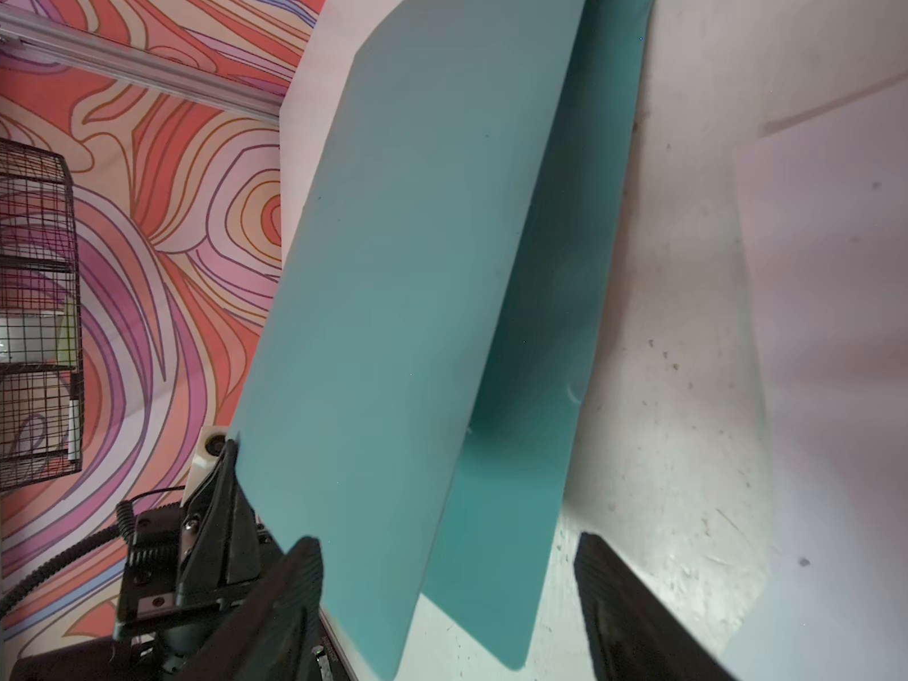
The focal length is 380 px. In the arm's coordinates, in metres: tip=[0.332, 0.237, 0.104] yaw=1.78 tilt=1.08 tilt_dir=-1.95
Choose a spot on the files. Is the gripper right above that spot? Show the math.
Files: at (891, 353)
Spot straight below the gripper: (637, 488)
Error right in the image ≈ 0.064 m
Error up in the image ≈ 0.047 m
Image right, in the arm's axes = (cos(yaw), sin(yaw)) = (cos(1.78), sin(1.78)) = (-0.208, 0.978)
Image up, in the arm's axes = (-sin(yaw), cos(yaw)) = (-0.978, -0.208)
Move = error right × image right + error up × image up = 0.064 × (-0.208, 0.978) + 0.047 × (-0.978, -0.208) = (-0.059, 0.053) m
New position = tip + move = (0.332, 0.237) + (-0.059, 0.053) = (0.273, 0.290) m
Length of the move = √((-0.059)² + 0.053²) = 0.079 m
Lined up (within 0.02 m)? 0.079 ≥ 0.02, so no
